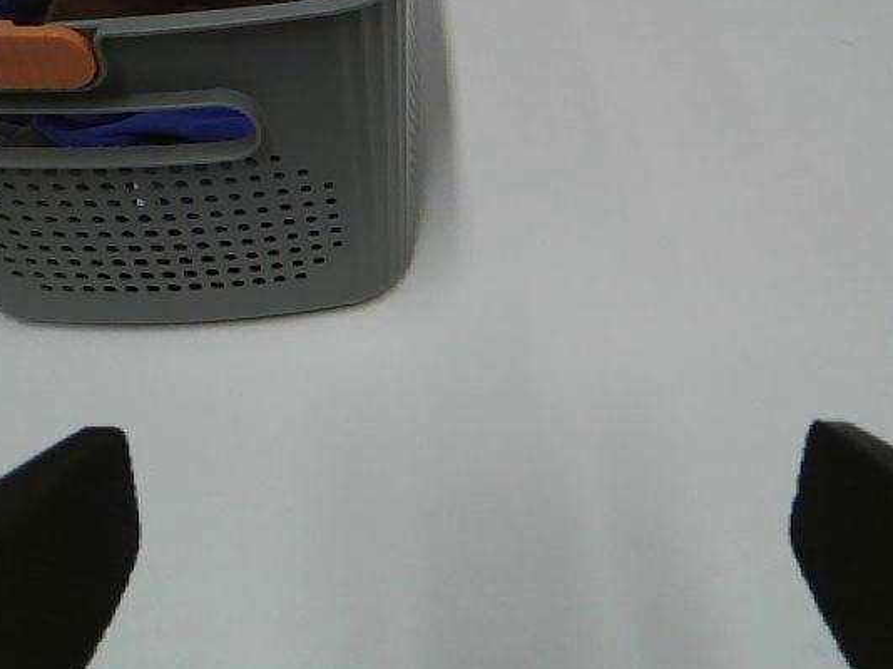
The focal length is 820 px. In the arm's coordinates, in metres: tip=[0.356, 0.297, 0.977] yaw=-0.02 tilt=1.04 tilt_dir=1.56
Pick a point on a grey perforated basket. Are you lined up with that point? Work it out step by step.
Grey perforated basket: pixel (188, 236)
Spot straight below the gripper: below the picture
Offset right in the picture ≈ -0.128 m
Offset up in the picture ≈ 0.201 m
Picture right, in the arm's axes = (cos(yaw), sin(yaw)) = (cos(-0.02), sin(-0.02)) = (1.000, -0.020)
Picture up, in the arm's axes = (-sin(yaw), cos(yaw)) = (0.020, 1.000)
Move = offset right × picture right + offset up × picture up = -0.128 × (1.000, -0.020) + 0.201 × (0.020, 1.000) = (-0.124, 0.204) m
Goal = tip + move = (0.356, 0.297) + (-0.124, 0.204) = (0.232, 0.501) m
Length of the move = √((-0.124)² + 0.204²) = 0.239 m
Lined up (within 0.02 m)? 0.239 ≥ 0.02, so no
